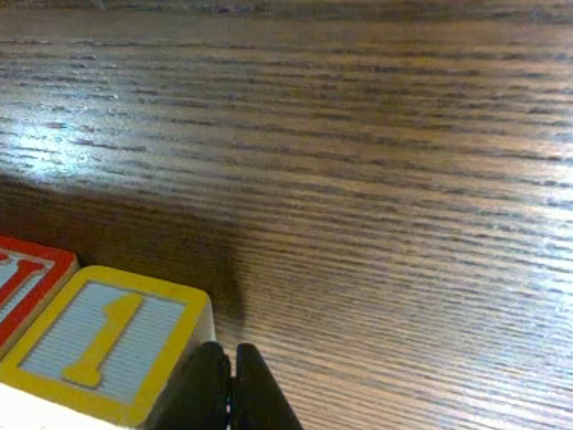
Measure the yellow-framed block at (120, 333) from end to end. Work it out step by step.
Actual size ≈ 2.9 cm
Edges: (62, 404), (163, 281)
Size in the image = √((163 − 62)² + (404 − 281)²) = 159 px
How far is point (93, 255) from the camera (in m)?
0.106
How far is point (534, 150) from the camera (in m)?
0.061
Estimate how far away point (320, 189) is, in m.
0.076
